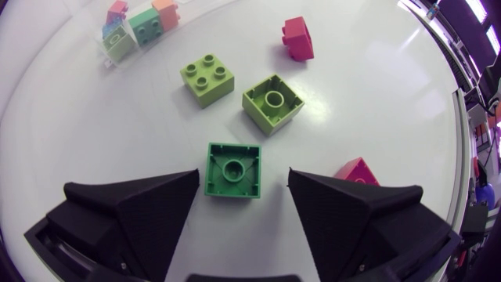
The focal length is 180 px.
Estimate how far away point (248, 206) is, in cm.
11.3
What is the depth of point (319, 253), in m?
0.062
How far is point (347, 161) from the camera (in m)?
0.127
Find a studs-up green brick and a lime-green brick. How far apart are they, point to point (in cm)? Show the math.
Studs-up green brick: at (207, 77), depth ≈ 12.7 cm
Lime-green brick: at (119, 43), depth ≈ 13.0 cm
Gap across the image ≈ 10.7 cm
Depth gap = 13.0 - 12.7 = 0.3 cm
Distance = √(gap across the image² + depth gap²) = √(10.7² + 0.3²) = 10.7 cm
